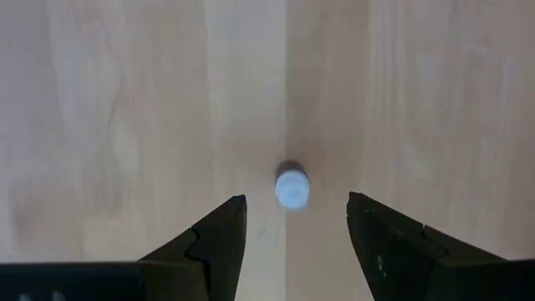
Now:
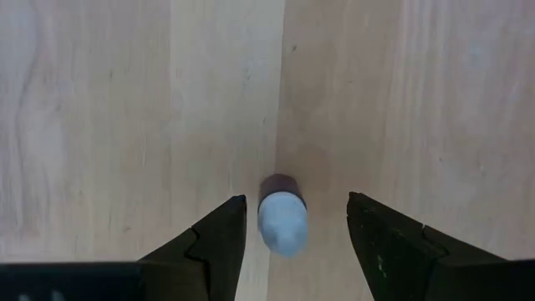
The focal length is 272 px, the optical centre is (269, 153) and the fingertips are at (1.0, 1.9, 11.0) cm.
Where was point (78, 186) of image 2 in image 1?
[146, 178]
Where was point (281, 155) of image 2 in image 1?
[289, 147]
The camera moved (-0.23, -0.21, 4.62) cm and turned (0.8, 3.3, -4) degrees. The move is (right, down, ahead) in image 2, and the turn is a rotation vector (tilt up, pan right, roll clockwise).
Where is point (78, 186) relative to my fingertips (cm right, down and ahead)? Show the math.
Match in image 1: (146, 178)
Lens distortion: small
With the camera's turn undone = (146, 178) rotated by (-0.8, -3.3, 4) degrees = (125, 173)
Parallax in x = 125 - 78 = 47 px
Pixels from centre = 125 - 269 = -144 px
Depth = (focal length · move right - pixels from centre · move ahead) / parallax = (272 · (-0.23) - (-144) · 4.62) / 47 = (-62.56 - (-665.28)) / 47 = 602.72 / 47 = 12.8 cm
Right of the camera ≈ -9.2 cm
Down from the camera ≈ 1.6 cm
Offset = (right, down, depth) - fingertips = (-9.2, 1.6, 12.8) - (1.0, 1.9, 11.0) = (-10.2, -0.3, 1.8) cm
Would closing now pinch that exact spot? no
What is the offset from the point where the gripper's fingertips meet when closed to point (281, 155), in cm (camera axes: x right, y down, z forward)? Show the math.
Match in image 1: (289, 147)
Lens distortion: small
With the camera's turn undone = (289, 147) rotated by (-0.8, -3.3, 4) degrees = (274, 152)
Parallax in x = 274 - 281 = -7 px, too small to triangulate
Depth ≈ 11.7 cm
Right of the camera = (x - centre x) · depth / focal length = (281 - 269) · 11.7 / 272 = 0.5 cm
Down from the camera = (y - centre y) · depth / focal length = (155 - 153) · 11.7 / 272 = 0.1 cm
Offset = (right, down, depth) - fingertips = (0.5, 0.1, 11.7) - (1.0, 1.9, 11.0) = (-0.5, -1.8, 0.7) cm
Would closing now pinch that exact spot? maybe
